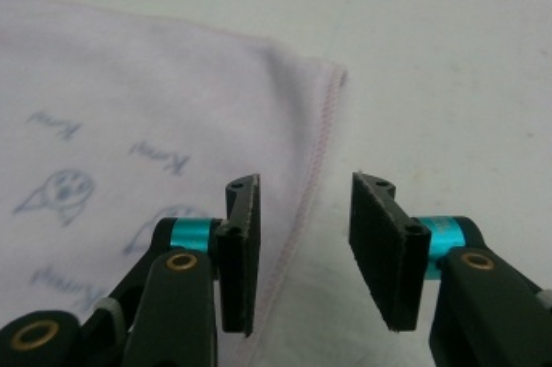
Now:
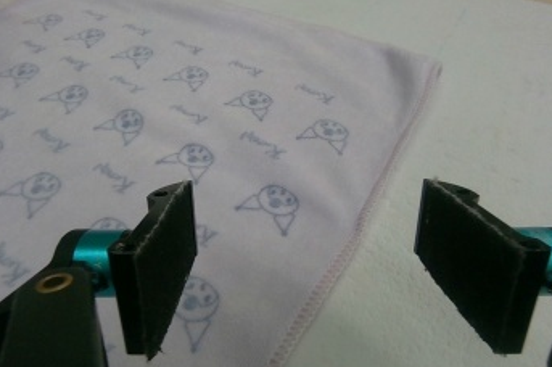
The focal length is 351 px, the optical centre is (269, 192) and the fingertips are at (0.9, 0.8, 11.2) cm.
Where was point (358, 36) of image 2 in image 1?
[226, 31]
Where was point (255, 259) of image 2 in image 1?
out of view
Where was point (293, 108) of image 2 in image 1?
[127, 195]
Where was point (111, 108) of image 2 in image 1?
out of view
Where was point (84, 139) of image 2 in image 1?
out of view
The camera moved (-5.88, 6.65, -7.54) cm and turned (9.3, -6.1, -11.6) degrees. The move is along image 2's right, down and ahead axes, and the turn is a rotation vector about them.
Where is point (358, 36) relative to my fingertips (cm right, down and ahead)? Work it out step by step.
In image 1: (226, 31)
Lens distortion: small
With the camera's turn undone = (226, 31) rotated by (-9.3, 6.1, 11.6) degrees = (290, 94)
Parallax in x = 290 - 358 = -68 px
Pixels from centre = 290 - 269 = 21 px
Depth = (focal length · move right - pixels from centre · move ahead) / parallax = (351 · (-5.88) - 21 · (-7.54)) / (-68) = (-2063.88 - (-158.34)) / (-68) = -1905.54 / (-68) = 28.0 cm
Right of the camera = (x - centre x) · depth / focal length = (358 - 269) · 28.0 / 351 = 7.1 cm
Down from the camera = (y - centre y) · depth / focal length = (36 - 192) · 28.0 / 351 = -12.4 cm
Offset = (right, down, depth) - fingertips = (7.1, -12.4, 28.0) - (0.9, 0.8, 11.2) = (6.2, -13.2, 16.8) cm
Between the fingers? no
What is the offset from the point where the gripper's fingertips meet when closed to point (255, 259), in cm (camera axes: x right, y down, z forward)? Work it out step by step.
In image 1: out of view, so can't triangulate
Depth by eye ≈ 15.4 cm
Right of the camera = (x - centre x) · depth / focal length = (255 - 269) · 15.4 / 351 = -0.6 cm
Down from the camera = (y - centre y) · depth / focal length = (259 - 192) · 15.4 / 351 = 2.9 cm
Offset = (right, down, depth) - fingertips = (-0.6, 2.9, 15.4) - (0.9, 0.8, 11.2) = (-1.5, 2.1, 4.2) cm
Between the fingers? no
